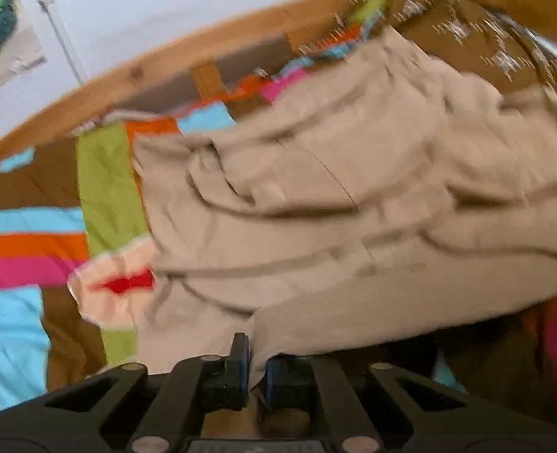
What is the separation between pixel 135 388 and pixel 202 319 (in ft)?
0.733

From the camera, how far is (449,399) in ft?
0.232

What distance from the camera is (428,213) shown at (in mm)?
311

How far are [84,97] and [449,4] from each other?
62.9 cm

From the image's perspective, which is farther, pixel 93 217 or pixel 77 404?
pixel 93 217

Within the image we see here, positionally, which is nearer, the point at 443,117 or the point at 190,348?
the point at 190,348

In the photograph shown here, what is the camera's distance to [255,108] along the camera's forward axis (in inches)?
21.50

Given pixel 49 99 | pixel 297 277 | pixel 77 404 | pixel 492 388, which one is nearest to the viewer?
pixel 77 404

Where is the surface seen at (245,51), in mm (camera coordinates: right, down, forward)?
(-55, -316, 590)

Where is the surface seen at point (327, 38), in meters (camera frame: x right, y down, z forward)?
(0.091, -0.340, 0.583)

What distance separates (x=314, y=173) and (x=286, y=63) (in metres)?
0.352

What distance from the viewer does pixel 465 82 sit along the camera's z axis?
1.333 ft

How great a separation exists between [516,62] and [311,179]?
38.4 centimetres

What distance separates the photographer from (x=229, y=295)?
1.001 ft

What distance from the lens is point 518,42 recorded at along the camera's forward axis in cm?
41.9

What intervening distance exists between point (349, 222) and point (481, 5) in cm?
58.2

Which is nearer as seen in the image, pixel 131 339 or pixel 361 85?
pixel 131 339

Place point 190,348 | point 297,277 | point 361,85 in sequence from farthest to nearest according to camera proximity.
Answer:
point 361,85, point 297,277, point 190,348

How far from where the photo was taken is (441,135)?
14.86 inches

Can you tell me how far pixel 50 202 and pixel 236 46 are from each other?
1.318 ft

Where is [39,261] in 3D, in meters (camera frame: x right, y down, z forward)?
(-0.257, 0.033, 0.326)

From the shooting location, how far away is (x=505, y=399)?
0.175 metres

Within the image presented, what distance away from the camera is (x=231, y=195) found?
0.391 metres
